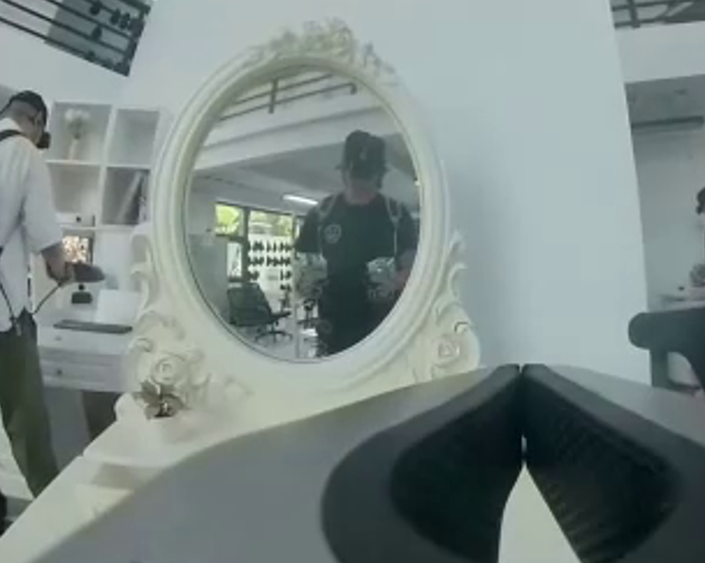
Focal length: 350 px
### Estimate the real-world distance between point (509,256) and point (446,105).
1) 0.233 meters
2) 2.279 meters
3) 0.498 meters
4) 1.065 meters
3

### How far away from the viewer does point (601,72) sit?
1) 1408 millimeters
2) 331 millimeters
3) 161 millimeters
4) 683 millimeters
4

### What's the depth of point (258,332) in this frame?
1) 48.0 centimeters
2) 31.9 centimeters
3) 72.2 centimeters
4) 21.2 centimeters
3

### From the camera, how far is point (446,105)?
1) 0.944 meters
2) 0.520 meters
1

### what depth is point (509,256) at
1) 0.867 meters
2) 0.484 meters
1

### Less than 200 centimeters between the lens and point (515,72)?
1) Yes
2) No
1

